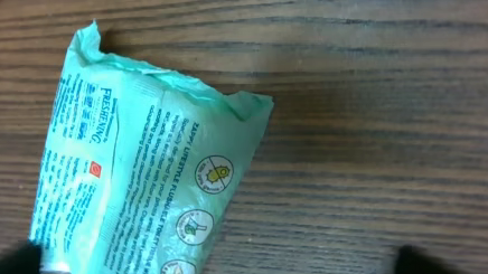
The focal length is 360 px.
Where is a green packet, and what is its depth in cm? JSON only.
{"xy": [155, 137], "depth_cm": 11.6}
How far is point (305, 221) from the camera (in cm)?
14.1
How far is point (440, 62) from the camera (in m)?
0.125
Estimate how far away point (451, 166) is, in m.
0.128
